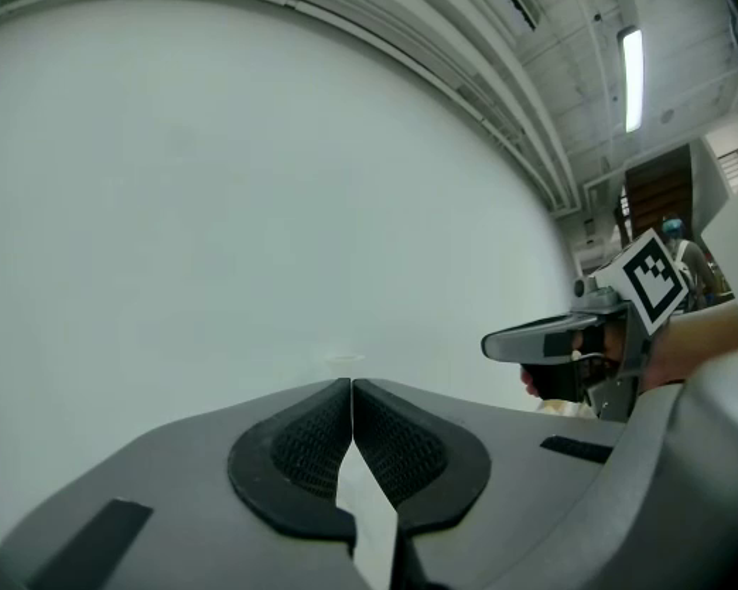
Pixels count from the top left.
Operator: For the log: distance between the point at (x=516, y=313) and the point at (x=228, y=282)? Give it in cm. Number only.
Robot: 112
Operator: Compute the depth of the point at (x=369, y=99) in camera coordinates. Give it in cm. Number only.
Robot: 58
Operator: Is the point at (x=221, y=147) or is the point at (x=516, y=313) the farther one from the camera?
Robot: point at (x=516, y=313)
Operator: What's the camera's distance to the point at (x=204, y=375)? Give it in cm. Number only.
Robot: 24
Operator: Range to the point at (x=228, y=282)? Give it in cm. Number only.
Robot: 28
